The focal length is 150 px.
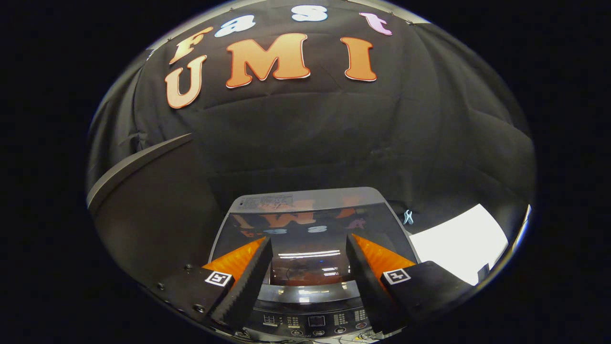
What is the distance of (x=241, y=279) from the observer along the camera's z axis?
6.7 centimetres

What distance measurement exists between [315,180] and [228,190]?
0.491 metres

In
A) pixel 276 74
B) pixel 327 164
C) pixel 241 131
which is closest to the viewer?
pixel 276 74

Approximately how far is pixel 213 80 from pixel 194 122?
0.846 ft

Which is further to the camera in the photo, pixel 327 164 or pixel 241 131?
pixel 327 164

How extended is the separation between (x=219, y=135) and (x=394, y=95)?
2.904ft

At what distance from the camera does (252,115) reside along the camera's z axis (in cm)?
59.3

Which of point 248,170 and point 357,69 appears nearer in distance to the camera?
point 357,69

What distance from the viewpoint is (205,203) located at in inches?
11.34

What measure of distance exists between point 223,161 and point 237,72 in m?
0.506

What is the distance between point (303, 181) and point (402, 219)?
3.062 ft

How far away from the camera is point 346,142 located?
69.9cm

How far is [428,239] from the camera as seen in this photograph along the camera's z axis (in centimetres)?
31.4

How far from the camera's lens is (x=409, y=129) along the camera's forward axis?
26.78 inches

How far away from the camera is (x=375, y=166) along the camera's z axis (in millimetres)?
784

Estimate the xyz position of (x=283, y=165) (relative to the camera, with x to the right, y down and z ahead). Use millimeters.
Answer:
(-125, -48, 729)

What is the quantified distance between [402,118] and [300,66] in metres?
0.575

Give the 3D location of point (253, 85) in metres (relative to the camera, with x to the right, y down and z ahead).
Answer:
(-0.241, -0.435, 0.520)

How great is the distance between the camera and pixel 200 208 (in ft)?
0.882

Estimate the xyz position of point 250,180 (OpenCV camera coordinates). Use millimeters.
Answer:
(-308, 38, 754)

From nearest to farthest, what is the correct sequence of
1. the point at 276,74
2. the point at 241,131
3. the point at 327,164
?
1. the point at 276,74
2. the point at 241,131
3. the point at 327,164

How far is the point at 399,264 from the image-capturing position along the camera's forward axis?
76mm
